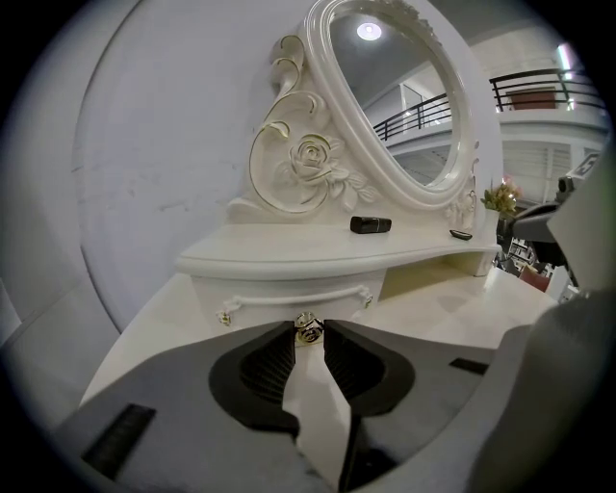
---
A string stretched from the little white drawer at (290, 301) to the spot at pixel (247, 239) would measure 74 millimetres.
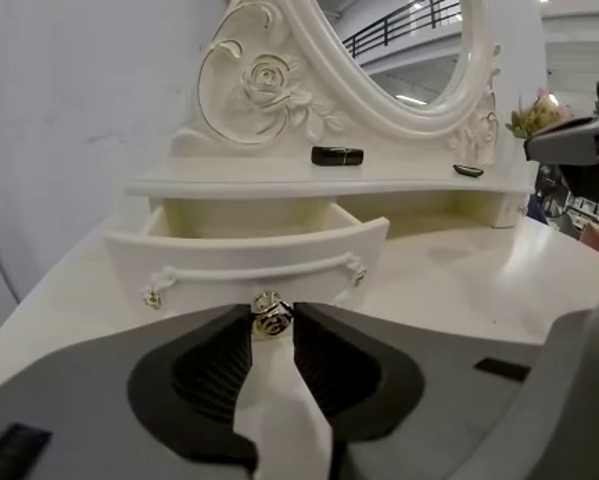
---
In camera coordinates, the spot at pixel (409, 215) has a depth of 366 millimetres.
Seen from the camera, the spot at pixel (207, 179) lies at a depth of 147 millimetres.
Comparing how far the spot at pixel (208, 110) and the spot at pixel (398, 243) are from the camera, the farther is the spot at pixel (398, 243).
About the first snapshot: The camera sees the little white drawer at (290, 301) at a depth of 106 millimetres.
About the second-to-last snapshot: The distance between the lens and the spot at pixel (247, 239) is 137 millimetres.
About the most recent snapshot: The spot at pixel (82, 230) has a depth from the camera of 245 millimetres.
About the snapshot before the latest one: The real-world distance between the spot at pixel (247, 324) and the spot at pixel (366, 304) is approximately 109 millimetres.
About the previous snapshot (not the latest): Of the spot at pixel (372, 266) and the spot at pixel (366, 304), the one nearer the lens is the spot at pixel (372, 266).
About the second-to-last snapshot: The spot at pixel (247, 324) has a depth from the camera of 106 millimetres.
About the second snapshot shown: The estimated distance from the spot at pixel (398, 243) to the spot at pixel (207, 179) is 252 millimetres.
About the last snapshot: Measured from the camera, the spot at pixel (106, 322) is 116 millimetres away.
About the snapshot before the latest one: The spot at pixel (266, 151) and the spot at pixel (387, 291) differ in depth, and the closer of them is the spot at pixel (266, 151).
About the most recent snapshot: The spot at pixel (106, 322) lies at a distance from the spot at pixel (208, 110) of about 242 millimetres.
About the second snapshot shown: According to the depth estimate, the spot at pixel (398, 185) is 198 millimetres from the camera.
